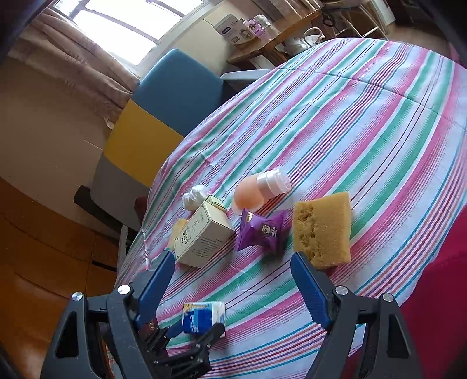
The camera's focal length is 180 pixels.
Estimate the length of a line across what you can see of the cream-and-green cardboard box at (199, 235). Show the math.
Actual size ≈ 6.6 cm
Edge pixels: (186, 224), (217, 250)
Size in pixels = √((217 − 186)² + (250 − 224)²) = 40 px
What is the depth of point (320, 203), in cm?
15.4
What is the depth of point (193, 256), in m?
0.274
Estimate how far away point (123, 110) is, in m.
0.788
